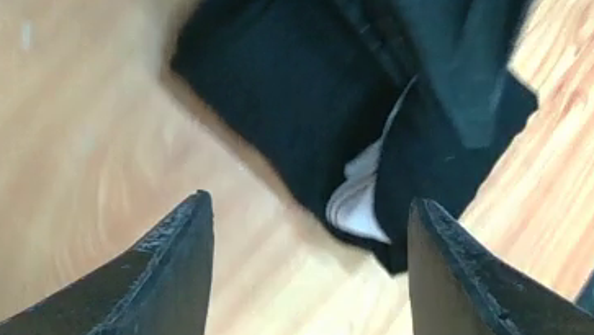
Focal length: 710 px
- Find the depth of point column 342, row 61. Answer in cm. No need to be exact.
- 26 centimetres.
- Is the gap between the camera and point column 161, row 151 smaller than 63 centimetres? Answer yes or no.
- Yes.
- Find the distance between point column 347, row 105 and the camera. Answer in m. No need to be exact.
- 0.26 metres.
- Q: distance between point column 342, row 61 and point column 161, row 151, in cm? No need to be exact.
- 7 centimetres.
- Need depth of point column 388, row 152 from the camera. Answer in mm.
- 251 millimetres.
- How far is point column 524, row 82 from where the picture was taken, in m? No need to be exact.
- 0.31 metres.
